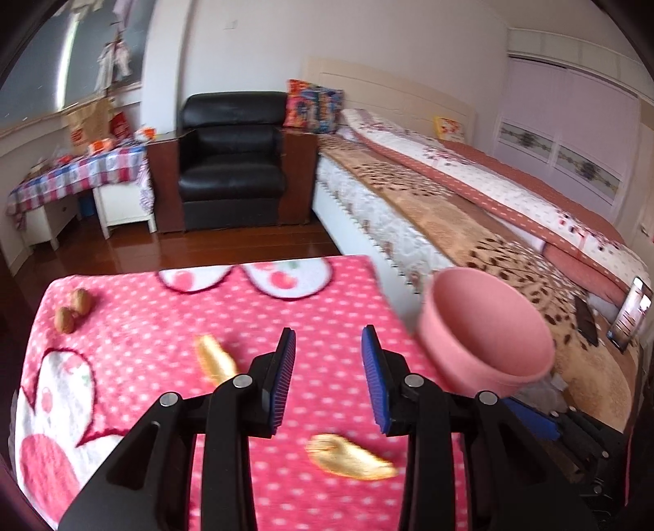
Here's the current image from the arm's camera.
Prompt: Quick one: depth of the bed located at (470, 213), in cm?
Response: 64.5

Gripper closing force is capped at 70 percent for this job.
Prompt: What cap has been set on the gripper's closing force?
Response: 70 percent

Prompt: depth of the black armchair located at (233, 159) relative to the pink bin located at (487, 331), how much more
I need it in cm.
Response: 88.6

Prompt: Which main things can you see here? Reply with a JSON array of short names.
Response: ["bed", "armchair", "bin", "polka-dot tablecloth", "gold wrappers", "walnut-like brown objects", "cushions", "phone", "checked tablecloth", "gripper"]

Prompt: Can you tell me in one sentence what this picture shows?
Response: A black gripper reaches over a pink polka-dot cloth with gold wrappers and small brown objects on it, in a bedroom with a bed, a pink bin and a black armchair.

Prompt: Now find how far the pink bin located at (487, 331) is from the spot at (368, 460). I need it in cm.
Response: 34.0

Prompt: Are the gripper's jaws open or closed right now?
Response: Open

